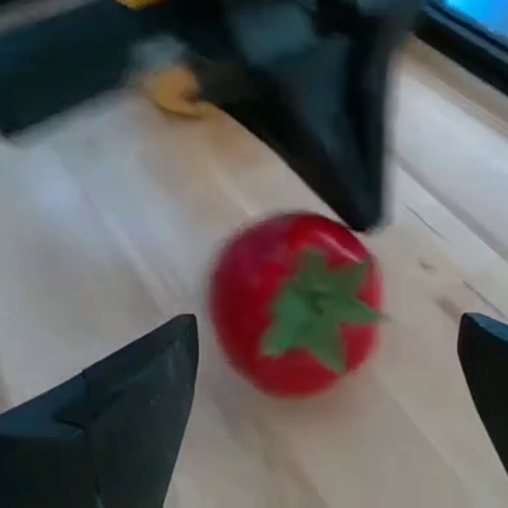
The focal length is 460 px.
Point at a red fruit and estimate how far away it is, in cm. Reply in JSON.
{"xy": [295, 284], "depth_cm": 14.6}
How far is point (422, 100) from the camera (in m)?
0.287
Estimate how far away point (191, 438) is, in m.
0.182
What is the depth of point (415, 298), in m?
0.212
